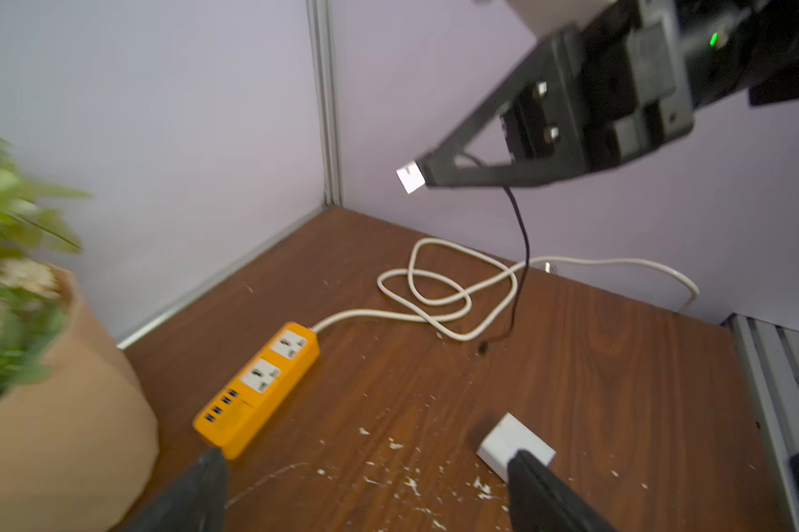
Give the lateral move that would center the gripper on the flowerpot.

Left: 20.2 cm.

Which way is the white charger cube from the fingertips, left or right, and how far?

Right: 14.6 cm.

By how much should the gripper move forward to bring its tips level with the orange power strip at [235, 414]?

Roughly 16.8 cm.

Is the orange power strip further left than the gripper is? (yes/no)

Yes.

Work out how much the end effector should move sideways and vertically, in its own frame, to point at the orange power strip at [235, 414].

Left: 13.4 cm, down: 17.6 cm.

